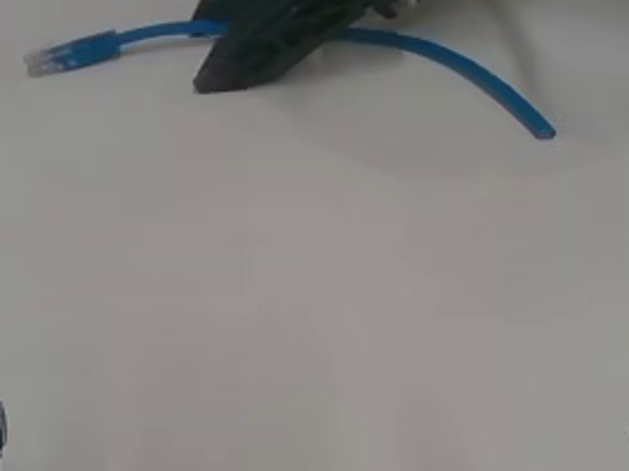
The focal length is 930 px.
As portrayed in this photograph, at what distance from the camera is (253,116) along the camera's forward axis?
35.3 cm

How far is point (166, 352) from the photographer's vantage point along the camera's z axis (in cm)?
26.8

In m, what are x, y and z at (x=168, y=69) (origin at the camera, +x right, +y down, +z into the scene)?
(-0.060, -0.068, 0.389)

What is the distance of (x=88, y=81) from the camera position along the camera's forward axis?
0.393 m

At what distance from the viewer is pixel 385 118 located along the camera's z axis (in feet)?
1.120

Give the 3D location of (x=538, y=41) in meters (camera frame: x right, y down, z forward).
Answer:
(0.083, -0.072, 0.365)

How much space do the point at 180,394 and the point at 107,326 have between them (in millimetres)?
40

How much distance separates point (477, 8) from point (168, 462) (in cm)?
23.6

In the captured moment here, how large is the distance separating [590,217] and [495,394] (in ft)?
0.252

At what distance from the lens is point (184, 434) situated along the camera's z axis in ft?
0.798

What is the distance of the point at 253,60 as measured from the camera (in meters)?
0.351

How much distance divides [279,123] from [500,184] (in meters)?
0.087

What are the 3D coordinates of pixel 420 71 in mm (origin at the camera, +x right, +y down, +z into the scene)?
(39, -60, 360)

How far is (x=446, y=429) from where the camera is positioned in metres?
0.234

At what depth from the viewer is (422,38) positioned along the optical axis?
1.231 ft

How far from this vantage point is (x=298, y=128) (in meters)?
0.343

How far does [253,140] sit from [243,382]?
11.4 centimetres

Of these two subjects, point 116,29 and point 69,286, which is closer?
point 69,286

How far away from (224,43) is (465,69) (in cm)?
8.8
